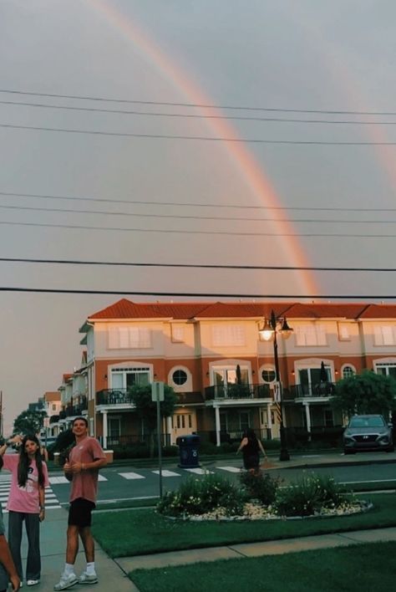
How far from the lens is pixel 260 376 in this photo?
4953cm

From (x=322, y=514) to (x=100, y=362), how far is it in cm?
3777

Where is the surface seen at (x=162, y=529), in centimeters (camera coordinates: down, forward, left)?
(370, 977, 56)

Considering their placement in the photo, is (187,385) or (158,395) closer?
(158,395)

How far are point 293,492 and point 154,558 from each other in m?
3.53

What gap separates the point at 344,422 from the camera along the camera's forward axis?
49469 millimetres

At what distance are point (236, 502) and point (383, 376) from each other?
3420cm

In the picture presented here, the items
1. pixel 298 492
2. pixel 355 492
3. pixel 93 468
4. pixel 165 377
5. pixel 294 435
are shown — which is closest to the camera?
pixel 93 468

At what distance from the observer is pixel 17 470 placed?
7.27 m

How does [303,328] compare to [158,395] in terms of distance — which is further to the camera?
[303,328]

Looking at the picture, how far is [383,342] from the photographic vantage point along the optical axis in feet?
170

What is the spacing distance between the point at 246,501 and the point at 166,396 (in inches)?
1129

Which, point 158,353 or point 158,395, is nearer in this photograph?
point 158,395

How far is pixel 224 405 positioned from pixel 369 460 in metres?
23.9

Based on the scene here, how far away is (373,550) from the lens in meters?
7.70

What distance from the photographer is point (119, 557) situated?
8.16 m

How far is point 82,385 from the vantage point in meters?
61.5

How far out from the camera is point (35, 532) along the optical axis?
23.8ft

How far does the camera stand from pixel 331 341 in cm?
5059

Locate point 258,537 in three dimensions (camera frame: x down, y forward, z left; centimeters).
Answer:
(345, 881, -87)

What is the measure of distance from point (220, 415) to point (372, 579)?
1667 inches

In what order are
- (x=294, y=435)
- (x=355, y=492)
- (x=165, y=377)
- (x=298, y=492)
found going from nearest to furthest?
(x=298, y=492) → (x=355, y=492) → (x=294, y=435) → (x=165, y=377)

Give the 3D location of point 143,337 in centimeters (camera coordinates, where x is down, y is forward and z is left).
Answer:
(320, 4766, 423)
